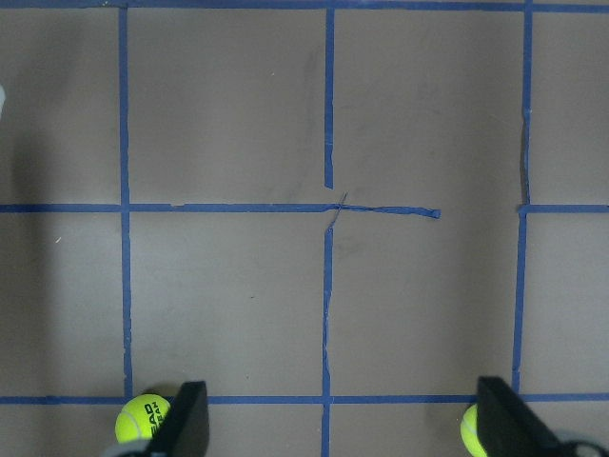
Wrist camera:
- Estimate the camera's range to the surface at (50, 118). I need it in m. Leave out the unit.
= 0.520
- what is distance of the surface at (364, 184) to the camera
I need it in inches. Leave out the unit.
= 21.0
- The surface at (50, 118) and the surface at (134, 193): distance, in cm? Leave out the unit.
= 13.1
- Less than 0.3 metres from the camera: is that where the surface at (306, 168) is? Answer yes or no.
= no
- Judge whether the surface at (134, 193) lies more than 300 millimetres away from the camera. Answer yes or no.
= yes
